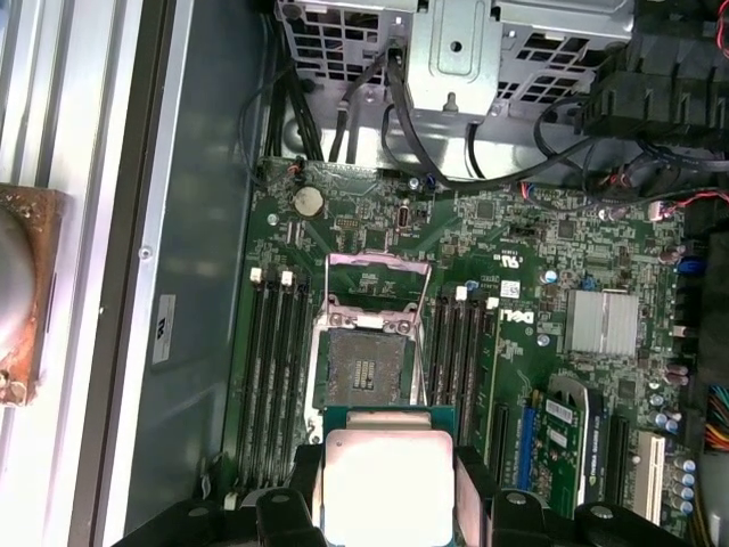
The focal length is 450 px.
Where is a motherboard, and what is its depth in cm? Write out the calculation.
Pixel: (399, 291)
Edges: (238, 320), (685, 368)
Apparent size = √((685 − 238)² + (368 − 320)²) = 450 px
True size ≈ 30.6 cm
Depth = focal length × true size / apparent size = 450 × 30.6 / 450 = 30.6 cm
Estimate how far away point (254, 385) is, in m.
0.306
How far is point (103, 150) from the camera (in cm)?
33.9
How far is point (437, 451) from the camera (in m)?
0.146
